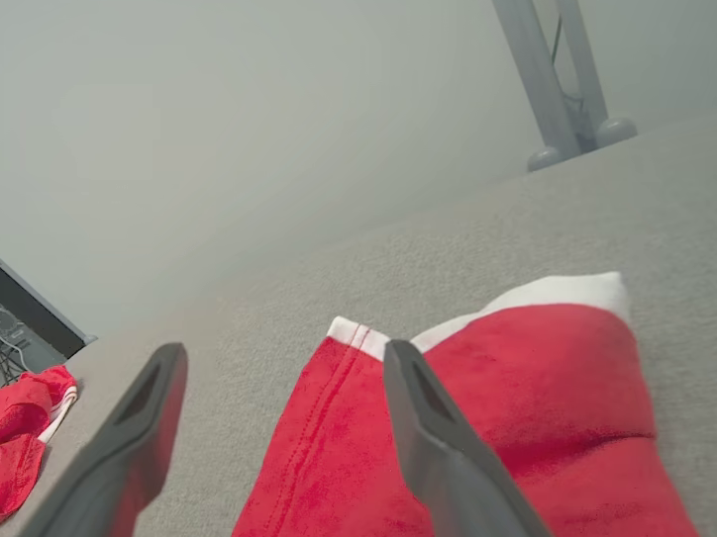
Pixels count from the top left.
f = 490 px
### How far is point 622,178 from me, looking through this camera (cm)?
30.7

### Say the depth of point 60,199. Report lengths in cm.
76.5

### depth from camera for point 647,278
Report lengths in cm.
23.1

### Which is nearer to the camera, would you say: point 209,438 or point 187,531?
point 187,531

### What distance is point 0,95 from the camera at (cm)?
66.3

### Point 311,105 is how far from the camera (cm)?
62.9

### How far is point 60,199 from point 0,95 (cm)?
17.5

